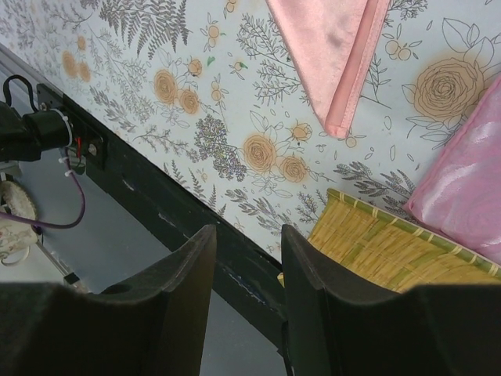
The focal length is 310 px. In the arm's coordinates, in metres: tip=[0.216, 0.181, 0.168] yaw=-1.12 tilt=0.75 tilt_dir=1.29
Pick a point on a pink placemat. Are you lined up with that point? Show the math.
Pink placemat: at (470, 173)
Going straight down, the gripper lands at: (352, 156)
Gap right in the image ≈ 0.085 m
Gap up in the image ≈ 0.008 m (measured parallel to the ground, though from here the point appears below the landing spot)
Image right, in the arm's axes = (cos(yaw), sin(yaw)) = (cos(-1.12), sin(-1.12)) = (0.436, -0.900)
Image up, in the arm's axes = (-sin(yaw), cos(yaw)) = (0.900, 0.436)
Move = gap right * image right + gap up * image up = 0.085 * (0.436, -0.900) + 0.008 * (0.900, 0.436) = (0.044, -0.073) m
New position = tip + move = (0.216, 0.181) + (0.044, -0.073) = (0.260, 0.108) m
Length of the move = sqrt(0.044^2 + (-0.073)^2) = 0.085 m
Lined up (within 0.02 m)? 0.085 >= 0.02, so no
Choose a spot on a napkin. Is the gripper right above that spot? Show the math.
Napkin: at (337, 47)
Going straight down, the gripper lands at: (352, 156)
Gap right in the image ≈ -0.022 m
Gap up in the image ≈ 0.086 m
Image right, in the arm's axes = (cos(yaw), sin(yaw)) = (cos(-1.12), sin(-1.12)) = (0.436, -0.900)
Image up, in the arm's axes = (-sin(yaw), cos(yaw)) = (0.900, 0.436)
Move = gap right * image right + gap up * image up = -0.022 * (0.436, -0.900) + 0.086 * (0.900, 0.436) = (0.068, 0.057) m
New position = tip + move = (0.216, 0.181) + (0.068, 0.057) = (0.284, 0.238) m
Length of the move = sqrt(0.068^2 + 0.057^2) = 0.089 m
Lined up (within 0.02 m)? 0.089 >= 0.02, so no
